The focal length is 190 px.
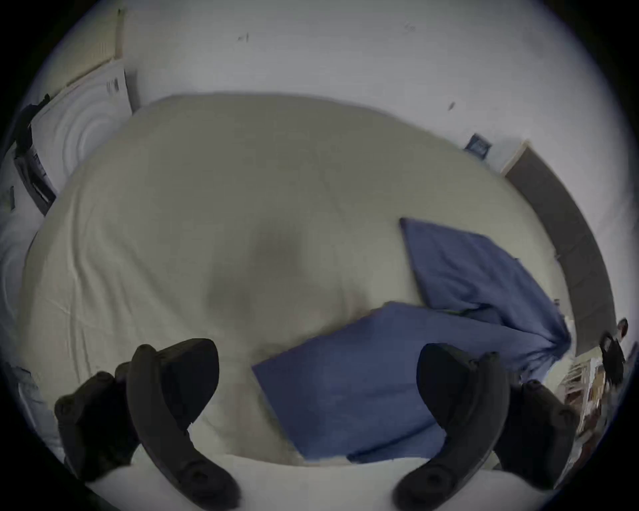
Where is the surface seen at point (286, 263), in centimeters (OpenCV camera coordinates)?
(-3.3, 0.7, 18.0)

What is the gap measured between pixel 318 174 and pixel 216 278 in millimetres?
197

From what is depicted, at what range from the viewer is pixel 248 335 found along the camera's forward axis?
0.141m

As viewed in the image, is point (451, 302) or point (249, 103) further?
point (249, 103)

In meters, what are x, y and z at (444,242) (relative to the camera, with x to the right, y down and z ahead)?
(0.183, -0.021, 0.239)

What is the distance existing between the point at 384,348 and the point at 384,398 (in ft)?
0.160

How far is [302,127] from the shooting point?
346 mm

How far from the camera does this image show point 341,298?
6.86 inches

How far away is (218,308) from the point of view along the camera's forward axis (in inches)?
5.75

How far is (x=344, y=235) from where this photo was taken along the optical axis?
0.212m

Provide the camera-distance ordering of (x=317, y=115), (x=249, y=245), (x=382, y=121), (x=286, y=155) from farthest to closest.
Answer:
(x=382, y=121)
(x=317, y=115)
(x=286, y=155)
(x=249, y=245)

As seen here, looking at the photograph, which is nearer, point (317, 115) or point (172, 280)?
point (172, 280)

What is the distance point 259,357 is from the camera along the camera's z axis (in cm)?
13.5

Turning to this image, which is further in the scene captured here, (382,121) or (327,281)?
(382,121)

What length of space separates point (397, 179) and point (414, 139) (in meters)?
0.347

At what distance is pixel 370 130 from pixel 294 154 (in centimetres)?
28.4

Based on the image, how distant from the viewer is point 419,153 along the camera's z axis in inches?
16.50

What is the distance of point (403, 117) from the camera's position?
0.669 m

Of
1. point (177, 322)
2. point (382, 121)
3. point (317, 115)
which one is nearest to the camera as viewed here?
point (177, 322)

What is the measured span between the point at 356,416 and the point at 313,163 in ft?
1.067

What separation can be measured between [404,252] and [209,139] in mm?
379

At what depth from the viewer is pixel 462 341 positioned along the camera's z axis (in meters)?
0.167

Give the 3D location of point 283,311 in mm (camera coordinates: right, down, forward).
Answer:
(-32, 48, 157)
